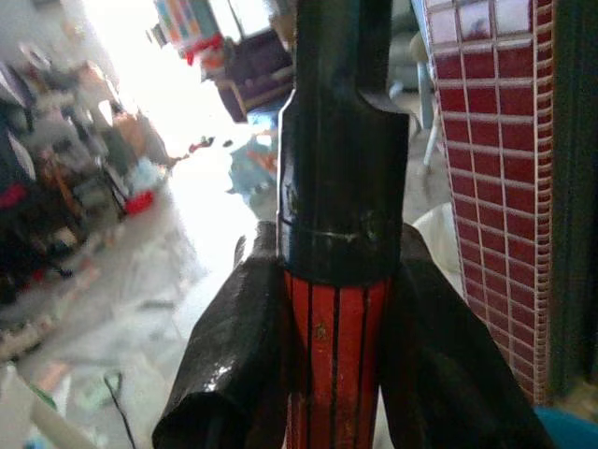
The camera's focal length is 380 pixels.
In camera coordinates, pixel x=303, y=306 has a depth of 6.9 centimeters.
The distance from the camera to pixel x=559, y=149 is 48.8 centimeters.
Measured point to point, pixel x=262, y=225 and pixel x=306, y=306 are 2.8 centimeters apart.
Between pixel x=559, y=149 and pixel x=303, y=306, the distance is 54.8 centimeters.
